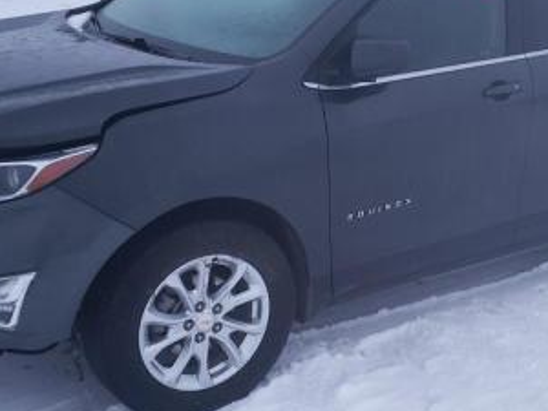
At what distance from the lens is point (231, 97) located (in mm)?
3190

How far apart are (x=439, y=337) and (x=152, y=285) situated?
1.53 metres

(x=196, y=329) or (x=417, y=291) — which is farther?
(x=417, y=291)

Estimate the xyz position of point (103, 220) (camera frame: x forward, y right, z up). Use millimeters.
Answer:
(2948, -565, -49)

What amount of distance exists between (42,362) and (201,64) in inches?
57.4

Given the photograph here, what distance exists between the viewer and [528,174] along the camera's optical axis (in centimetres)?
405

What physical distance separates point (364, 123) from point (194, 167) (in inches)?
30.2

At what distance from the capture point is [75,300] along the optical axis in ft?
9.82

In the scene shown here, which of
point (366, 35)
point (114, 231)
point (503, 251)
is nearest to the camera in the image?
point (114, 231)

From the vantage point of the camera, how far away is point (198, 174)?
3.09 metres

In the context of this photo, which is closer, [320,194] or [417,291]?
[320,194]

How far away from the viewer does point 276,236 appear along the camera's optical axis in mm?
3440

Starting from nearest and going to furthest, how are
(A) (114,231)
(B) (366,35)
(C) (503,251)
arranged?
(A) (114,231) < (B) (366,35) < (C) (503,251)

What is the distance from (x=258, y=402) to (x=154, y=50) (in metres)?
1.49

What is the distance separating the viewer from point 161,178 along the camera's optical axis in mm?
3022

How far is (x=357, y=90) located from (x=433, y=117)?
430 millimetres

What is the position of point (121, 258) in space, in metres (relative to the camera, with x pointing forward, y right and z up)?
(3.08, -0.53, -0.19)

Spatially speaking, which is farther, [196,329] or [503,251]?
[503,251]

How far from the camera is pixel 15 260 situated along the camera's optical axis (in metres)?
2.87

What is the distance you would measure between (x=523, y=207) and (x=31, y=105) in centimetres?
233

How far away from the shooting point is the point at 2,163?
2.87 meters

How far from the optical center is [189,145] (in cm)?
309

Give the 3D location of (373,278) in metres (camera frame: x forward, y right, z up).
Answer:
(3.72, 0.43, -0.32)
